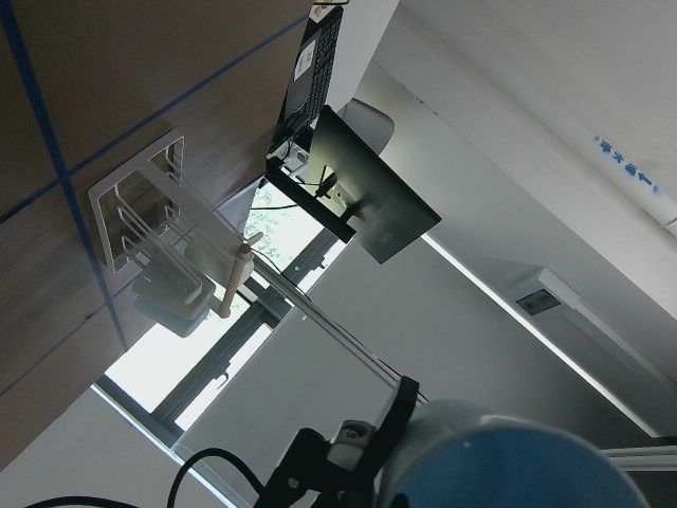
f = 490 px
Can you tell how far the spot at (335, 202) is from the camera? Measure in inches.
Roughly 49.7 in.

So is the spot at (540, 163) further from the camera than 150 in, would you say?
no

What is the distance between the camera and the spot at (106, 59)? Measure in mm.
It's roughly 417 mm from the lens.

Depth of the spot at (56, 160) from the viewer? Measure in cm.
Looks like 45.6 cm.

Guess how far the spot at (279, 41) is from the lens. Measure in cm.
Around 66.5 cm.

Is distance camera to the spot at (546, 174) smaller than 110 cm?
no

